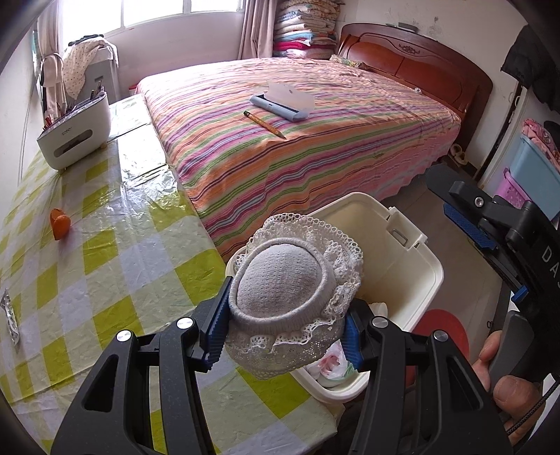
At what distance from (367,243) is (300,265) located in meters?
0.24

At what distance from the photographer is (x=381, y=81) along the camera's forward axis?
1.24 m

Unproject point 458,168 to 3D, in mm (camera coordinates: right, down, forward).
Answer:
(1484, -510, 1301)

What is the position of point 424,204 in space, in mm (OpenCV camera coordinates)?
(871, -151, 1097)

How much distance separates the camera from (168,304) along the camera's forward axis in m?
0.17

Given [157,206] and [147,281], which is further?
[157,206]

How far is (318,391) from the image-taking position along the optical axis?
5.02 inches

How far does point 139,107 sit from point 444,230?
1.56 metres

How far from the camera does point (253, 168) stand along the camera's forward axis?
1.098 feet

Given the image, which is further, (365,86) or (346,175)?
(365,86)

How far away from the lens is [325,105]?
0.51 meters

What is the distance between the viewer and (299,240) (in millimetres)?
110

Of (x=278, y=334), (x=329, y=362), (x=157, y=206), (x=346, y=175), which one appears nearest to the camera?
(x=278, y=334)

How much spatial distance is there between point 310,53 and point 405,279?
255.3 cm

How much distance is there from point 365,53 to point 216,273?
2.48 m

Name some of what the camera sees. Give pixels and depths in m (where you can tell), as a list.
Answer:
- red stool (454,324): 0.370 m
- checked tablecloth (105,280): 0.173 m
- silver wrapper (11,319)
- white lace cuff (280,291)
- orange peel (60,221)
- white pen holder (74,137)

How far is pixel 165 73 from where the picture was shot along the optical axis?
0.94 meters

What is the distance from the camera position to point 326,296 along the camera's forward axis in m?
0.09
